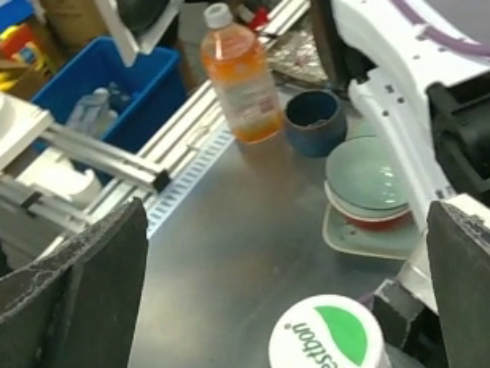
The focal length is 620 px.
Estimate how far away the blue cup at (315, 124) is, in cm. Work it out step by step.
Actual size ≈ 9.0 cm
Edge pixels: (315, 91), (315, 156)
Size in pixels = 156 - 91 = 65 px
Distance from the camera = focal length · actual size / size in pixels = 620 · 9.0 / 65 = 85.8 cm
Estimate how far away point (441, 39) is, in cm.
41.2
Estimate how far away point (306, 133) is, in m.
0.808
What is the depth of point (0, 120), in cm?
94.0
